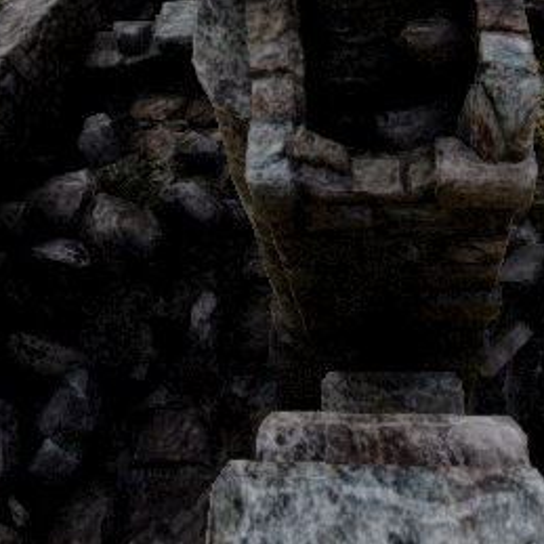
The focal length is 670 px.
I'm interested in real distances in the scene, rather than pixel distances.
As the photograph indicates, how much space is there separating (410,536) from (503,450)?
2.15 ft

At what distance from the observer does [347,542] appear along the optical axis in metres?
1.69

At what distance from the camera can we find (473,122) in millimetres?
2931

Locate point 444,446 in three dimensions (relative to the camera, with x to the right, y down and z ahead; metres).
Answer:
(0.57, 0.56, 2.22)

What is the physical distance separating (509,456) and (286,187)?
1622mm

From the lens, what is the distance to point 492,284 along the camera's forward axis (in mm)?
4033

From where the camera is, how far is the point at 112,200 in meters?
7.93

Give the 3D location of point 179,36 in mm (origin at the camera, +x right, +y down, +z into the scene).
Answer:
(-1219, -3212, 9007)

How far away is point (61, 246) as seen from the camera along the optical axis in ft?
25.6

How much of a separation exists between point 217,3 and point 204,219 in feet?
15.9

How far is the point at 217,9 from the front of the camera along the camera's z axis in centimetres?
334

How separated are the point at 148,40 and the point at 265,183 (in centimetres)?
722

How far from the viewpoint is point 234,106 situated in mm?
3385

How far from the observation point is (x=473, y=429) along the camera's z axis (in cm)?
222

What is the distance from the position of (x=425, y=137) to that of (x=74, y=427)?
5.25 meters

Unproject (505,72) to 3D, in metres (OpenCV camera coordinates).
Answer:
(0.97, -0.83, 2.66)

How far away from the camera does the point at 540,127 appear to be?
394 inches
